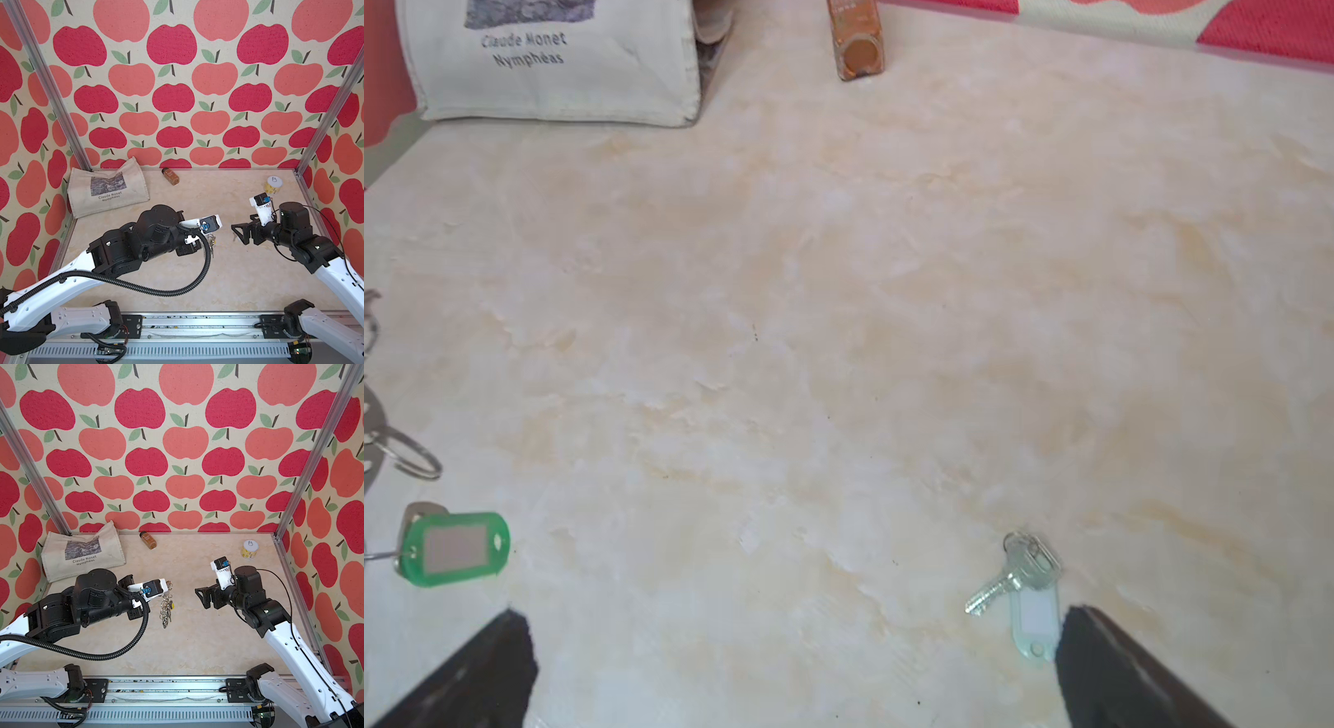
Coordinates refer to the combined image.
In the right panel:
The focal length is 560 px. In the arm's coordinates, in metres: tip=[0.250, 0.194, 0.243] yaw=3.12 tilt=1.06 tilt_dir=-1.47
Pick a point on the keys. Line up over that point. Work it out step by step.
Keys: pixel (1010, 579)
Where the gripper would land: (891, 686)
Offset right in the image ≈ 0.068 m
Offset up in the image ≈ 0.044 m
Image right, in the arm's axes = (cos(yaw), sin(yaw)) = (cos(3.12), sin(3.12)) = (-1.000, 0.022)
Image up, in the arm's axes = (-sin(yaw), cos(yaw)) = (-0.022, -1.000)
Move = offset right · image right + offset up · image up = 0.068 · (-1.000, 0.022) + 0.044 · (-0.022, -1.000) = (-0.069, -0.043) m
Target = tip + move = (0.250, 0.194) + (-0.069, -0.043) = (0.181, 0.151) m
Length of the move = √((-0.069)² + (-0.043)²) = 0.081 m
Lined up already (within 0.02 m)? 0.081 ≥ 0.02, so no
